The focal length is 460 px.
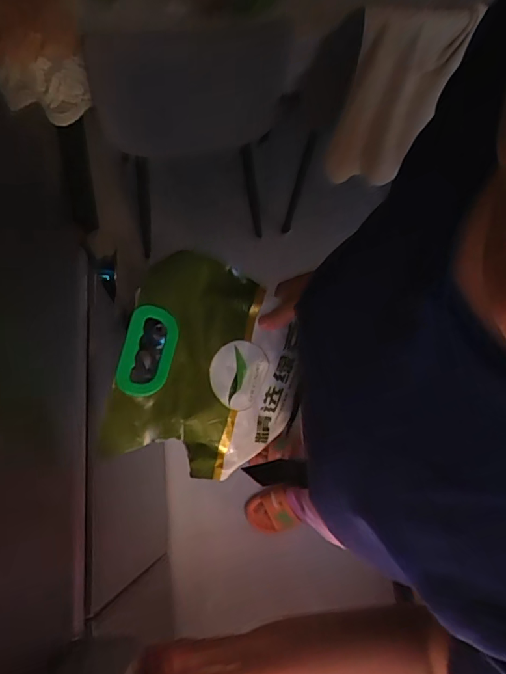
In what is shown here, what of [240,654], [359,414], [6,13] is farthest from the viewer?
[6,13]

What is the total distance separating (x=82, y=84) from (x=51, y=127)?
0.144 m

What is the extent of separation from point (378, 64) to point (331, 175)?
1.027 ft

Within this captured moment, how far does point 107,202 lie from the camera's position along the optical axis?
4.234ft

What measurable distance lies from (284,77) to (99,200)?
1.917ft

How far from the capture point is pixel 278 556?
1.528 m

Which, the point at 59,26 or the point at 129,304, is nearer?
the point at 59,26

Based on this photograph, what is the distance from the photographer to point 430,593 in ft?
0.782

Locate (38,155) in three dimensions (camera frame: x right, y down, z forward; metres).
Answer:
(-0.490, -0.413, 1.053)

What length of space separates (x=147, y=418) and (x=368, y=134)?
34.02 inches

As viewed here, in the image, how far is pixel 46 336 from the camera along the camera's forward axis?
0.679 metres

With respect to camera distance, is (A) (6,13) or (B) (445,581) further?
(A) (6,13)

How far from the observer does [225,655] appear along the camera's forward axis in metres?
0.403

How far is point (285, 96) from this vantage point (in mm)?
1075

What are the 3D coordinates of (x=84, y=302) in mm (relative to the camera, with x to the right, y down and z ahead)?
(-212, -44, 585)

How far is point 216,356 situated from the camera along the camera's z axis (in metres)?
0.538

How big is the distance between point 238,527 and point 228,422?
3.752 ft

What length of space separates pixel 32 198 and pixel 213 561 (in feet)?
3.926

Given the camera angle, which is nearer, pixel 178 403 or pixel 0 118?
pixel 178 403

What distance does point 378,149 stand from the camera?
109.0cm

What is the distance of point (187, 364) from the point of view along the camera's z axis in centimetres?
53.0

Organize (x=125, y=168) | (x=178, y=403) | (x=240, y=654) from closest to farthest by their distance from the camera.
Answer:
1. (x=240, y=654)
2. (x=178, y=403)
3. (x=125, y=168)

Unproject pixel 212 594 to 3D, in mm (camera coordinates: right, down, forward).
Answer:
(-128, 808, 1465)
